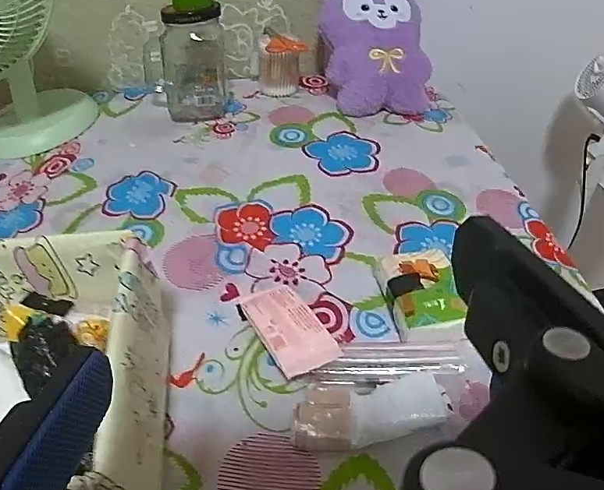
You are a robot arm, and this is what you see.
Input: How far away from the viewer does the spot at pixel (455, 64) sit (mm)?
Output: Maybe 702 mm.
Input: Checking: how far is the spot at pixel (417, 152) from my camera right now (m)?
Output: I'd say 0.516 m.
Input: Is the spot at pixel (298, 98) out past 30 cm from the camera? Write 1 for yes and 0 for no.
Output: 1
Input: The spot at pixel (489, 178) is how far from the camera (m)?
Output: Estimated at 0.478 m.
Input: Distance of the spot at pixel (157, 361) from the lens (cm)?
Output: Roughly 25.6 cm.
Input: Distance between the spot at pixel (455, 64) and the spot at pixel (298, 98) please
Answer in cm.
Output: Close to 28.2 cm.
